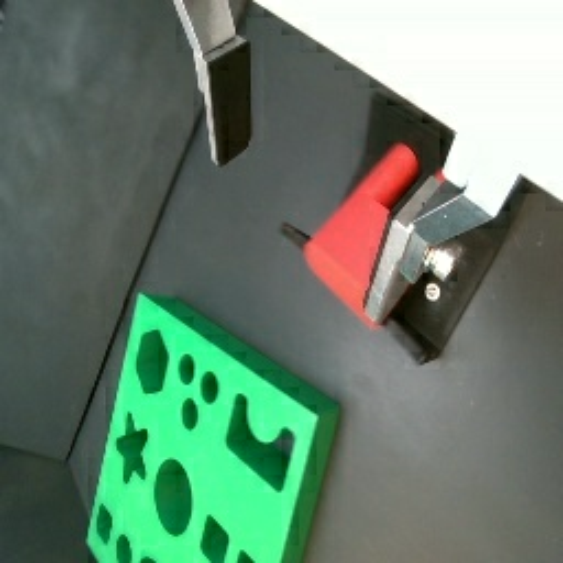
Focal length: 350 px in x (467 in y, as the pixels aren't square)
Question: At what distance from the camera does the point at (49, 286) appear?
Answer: 17.2 in

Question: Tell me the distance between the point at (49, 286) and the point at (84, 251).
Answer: 2.3 in

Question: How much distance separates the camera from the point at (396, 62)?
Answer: 2.9 in

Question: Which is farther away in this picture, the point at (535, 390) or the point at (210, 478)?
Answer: the point at (210, 478)

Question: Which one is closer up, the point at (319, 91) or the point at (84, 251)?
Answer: the point at (319, 91)

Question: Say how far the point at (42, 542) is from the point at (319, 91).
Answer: 20.7 in

